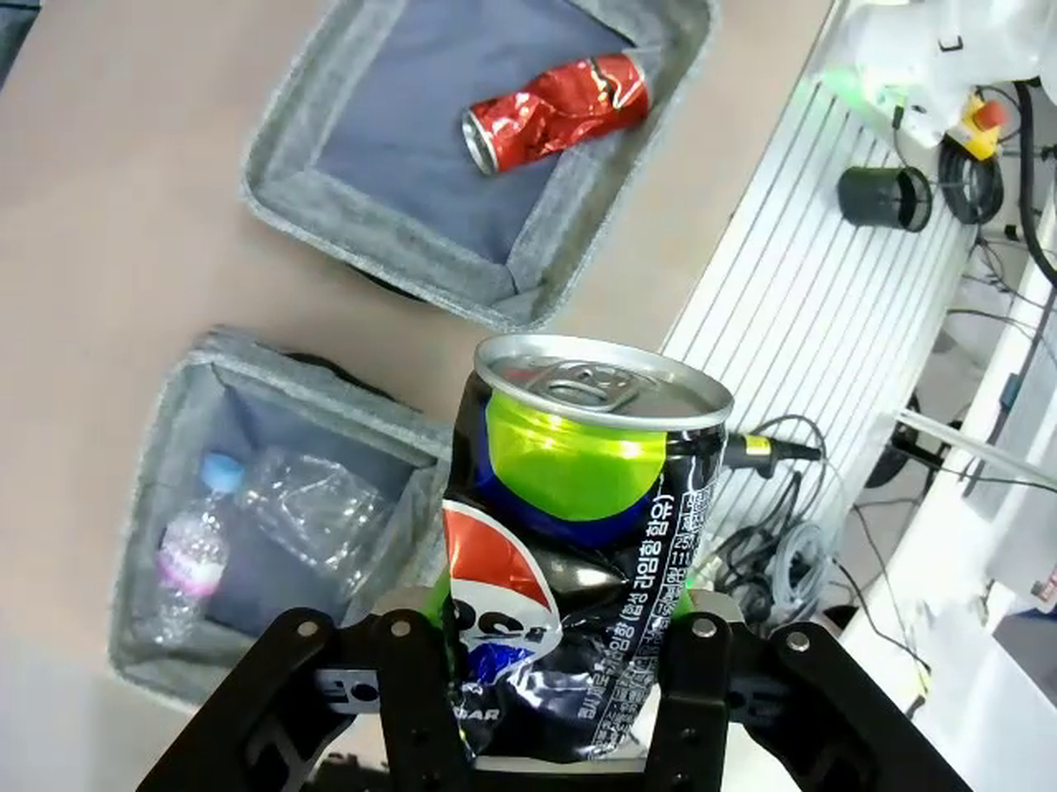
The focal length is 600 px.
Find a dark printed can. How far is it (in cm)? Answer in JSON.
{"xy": [588, 454], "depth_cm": 10.9}
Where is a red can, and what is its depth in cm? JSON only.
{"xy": [592, 98], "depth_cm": 39.9}
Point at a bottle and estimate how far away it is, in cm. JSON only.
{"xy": [192, 553], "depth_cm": 38.3}
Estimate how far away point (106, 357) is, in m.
0.370
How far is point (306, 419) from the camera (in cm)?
41.4
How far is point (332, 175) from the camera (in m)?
0.397
